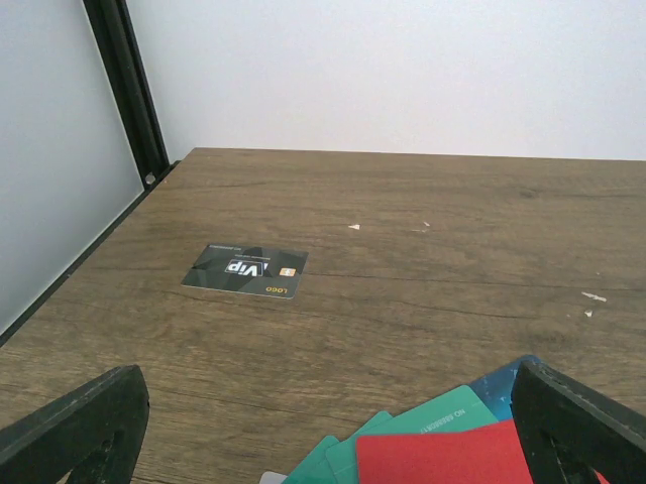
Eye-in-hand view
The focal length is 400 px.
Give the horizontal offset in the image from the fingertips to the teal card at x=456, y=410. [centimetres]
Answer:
right 6.6
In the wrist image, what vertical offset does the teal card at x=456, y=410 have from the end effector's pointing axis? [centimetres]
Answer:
down 9.1
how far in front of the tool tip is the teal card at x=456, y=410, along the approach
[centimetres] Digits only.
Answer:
7.6
